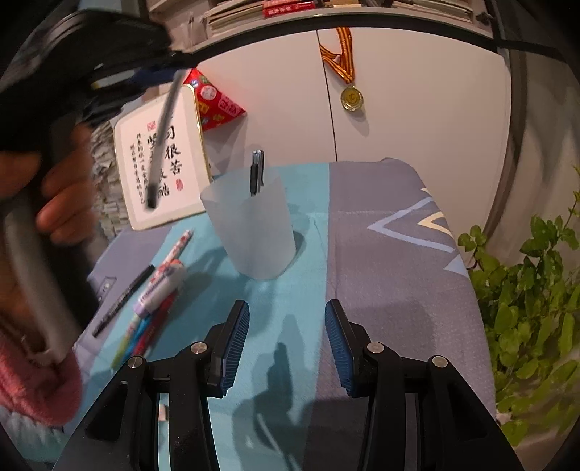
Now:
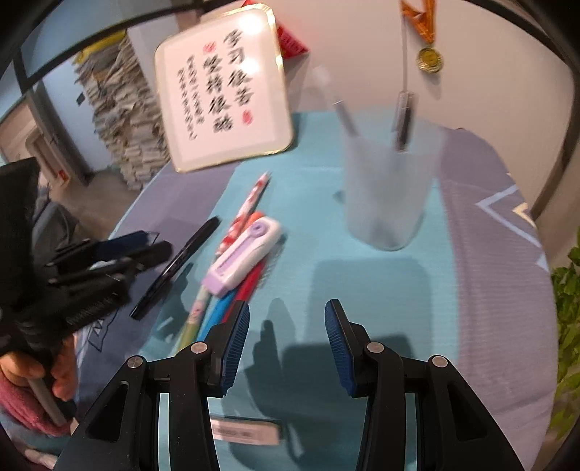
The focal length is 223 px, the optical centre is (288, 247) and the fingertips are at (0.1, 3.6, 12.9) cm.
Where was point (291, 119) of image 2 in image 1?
[211, 182]
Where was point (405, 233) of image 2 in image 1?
[279, 265]
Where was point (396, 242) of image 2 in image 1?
[269, 273]
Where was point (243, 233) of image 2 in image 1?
[162, 274]
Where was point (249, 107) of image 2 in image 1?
[180, 176]
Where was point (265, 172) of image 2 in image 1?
[188, 229]
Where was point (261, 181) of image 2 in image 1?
[185, 236]
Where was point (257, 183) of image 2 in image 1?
[181, 238]
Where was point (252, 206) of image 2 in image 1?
[175, 256]
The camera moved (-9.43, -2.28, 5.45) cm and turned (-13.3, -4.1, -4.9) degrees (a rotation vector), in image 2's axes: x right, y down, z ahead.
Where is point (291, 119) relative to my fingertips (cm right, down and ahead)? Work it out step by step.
Match in image 1: (211, 182)
Lens distortion: too large to triangulate
Depth ≈ 26.3 cm
Right of the camera ≈ 0.4 cm
Down from the camera ≈ -17.1 cm
From the fingertips = (right, down, depth) - fingertips = (0.4, -17.1, 26.3) - (0.1, 3.6, 12.9) = (0.3, -20.7, 13.4) cm
Between the fingers? no
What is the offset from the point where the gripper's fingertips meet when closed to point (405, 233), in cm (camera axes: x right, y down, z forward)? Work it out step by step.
Match in image 1: (279, 265)
Lens distortion: too large to triangulate
Depth ≈ 15.8 cm
Right of the camera ≈ 9.2 cm
Down from the camera ≈ -1.0 cm
From the fingertips = (right, down, depth) - fingertips = (9.2, -1.0, 15.8) - (0.1, 3.6, 12.9) = (9.1, -4.6, 2.9) cm
Between the fingers? no
